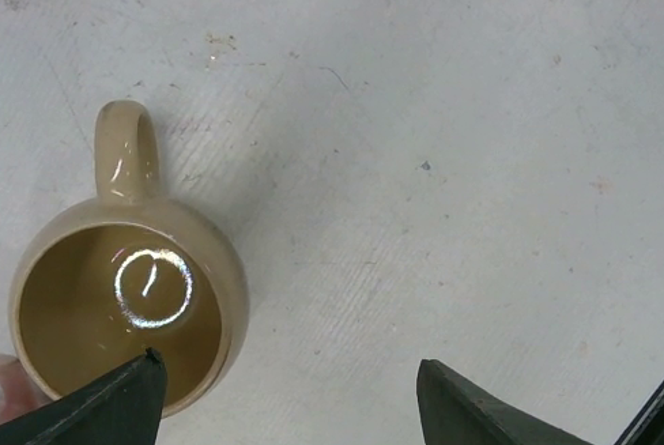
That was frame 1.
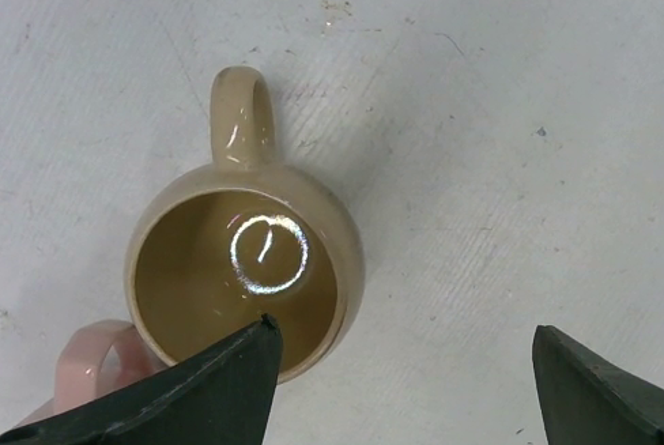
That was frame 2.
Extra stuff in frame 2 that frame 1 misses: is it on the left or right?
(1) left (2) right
1
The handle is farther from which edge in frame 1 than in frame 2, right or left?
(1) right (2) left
1
